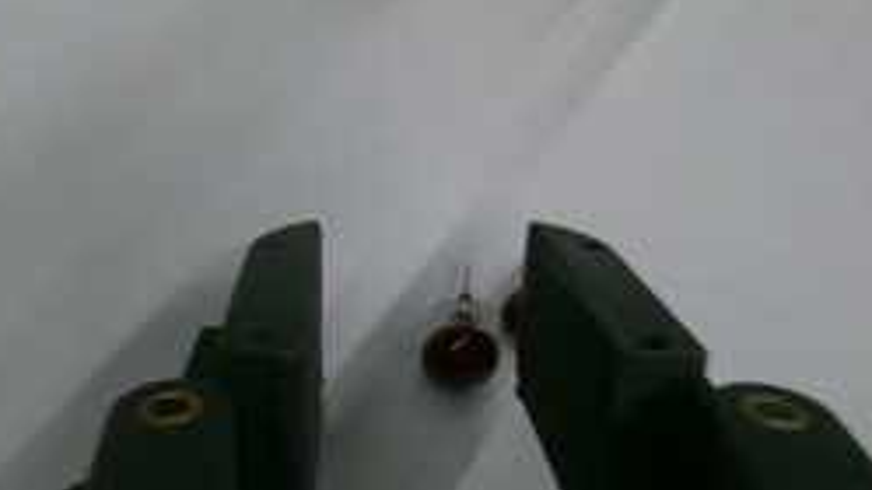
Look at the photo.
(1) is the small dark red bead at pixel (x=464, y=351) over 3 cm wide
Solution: No
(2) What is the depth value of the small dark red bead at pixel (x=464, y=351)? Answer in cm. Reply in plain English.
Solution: The distance from the camera to the small dark red bead at pixel (x=464, y=351) is 12.0 cm.
